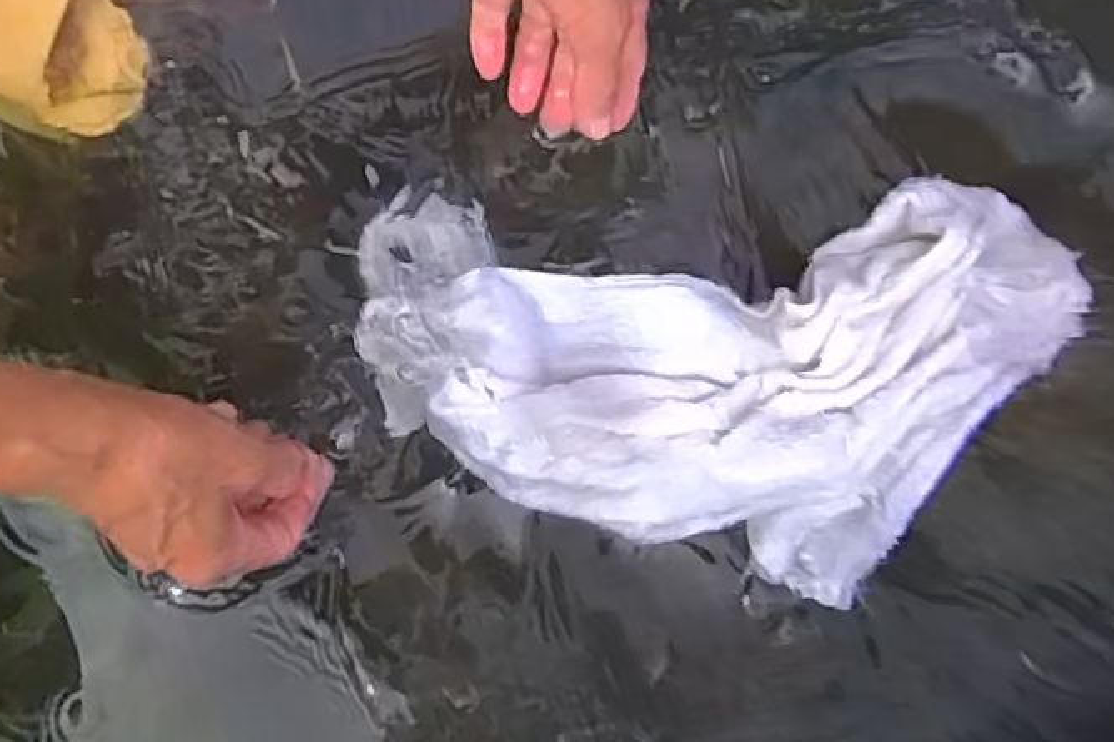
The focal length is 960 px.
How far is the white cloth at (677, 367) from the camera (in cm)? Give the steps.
Endpoints: (353, 335), (1088, 312)
True span ≈ 33.2 cm
Span in the image = sqrt((1088 - 353)^2 + (335 - 312)^2) = 735 px
Distance from the camera = focal length * true span / span in the image = 960 * 33.2 / 735 = 43.4 cm
